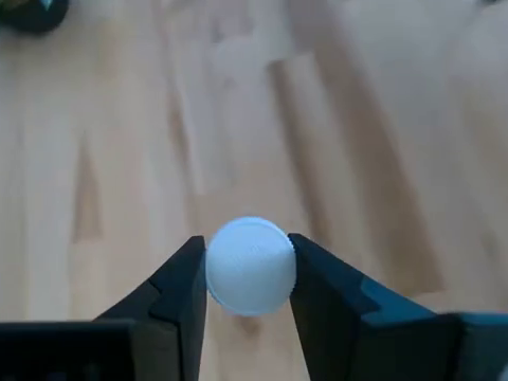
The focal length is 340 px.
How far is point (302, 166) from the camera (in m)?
0.295
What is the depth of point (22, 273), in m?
0.322
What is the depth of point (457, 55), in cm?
29.2
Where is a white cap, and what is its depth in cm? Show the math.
Location: (249, 252)
Opposite edges: (250, 217), (250, 315)
Span in the image = 315 - 217 = 98 px
Actual span ≈ 2.7 cm
Depth = focal length * actual span / span in the image = 340 * 2.7 / 98 = 9.4 cm
